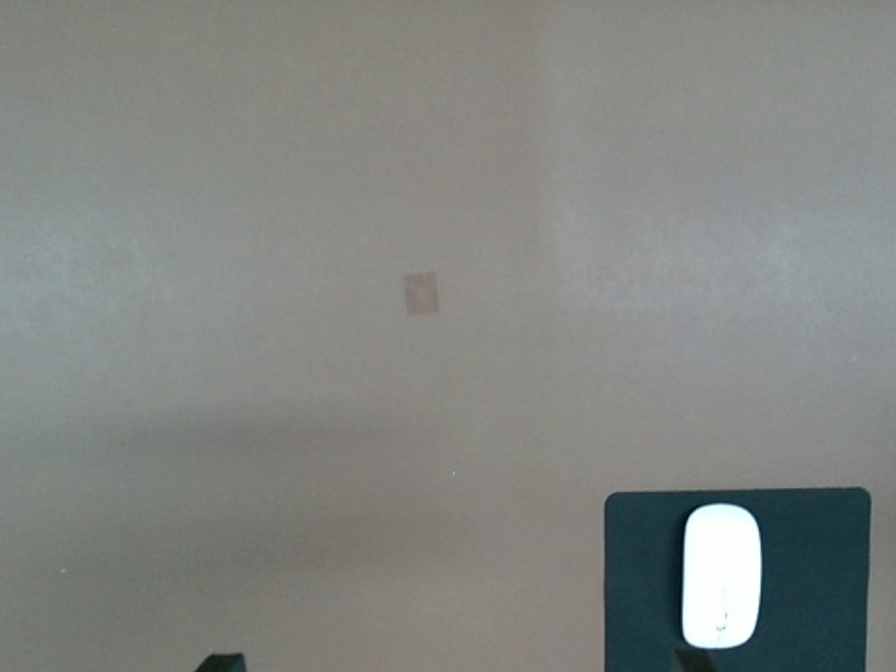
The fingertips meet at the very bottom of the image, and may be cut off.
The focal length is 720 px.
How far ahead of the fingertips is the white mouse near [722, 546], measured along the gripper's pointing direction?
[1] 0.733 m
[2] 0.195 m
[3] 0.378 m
3
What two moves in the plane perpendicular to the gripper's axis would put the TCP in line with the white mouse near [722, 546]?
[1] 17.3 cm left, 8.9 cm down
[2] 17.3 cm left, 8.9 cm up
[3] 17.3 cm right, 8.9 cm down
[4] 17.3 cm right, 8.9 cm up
3
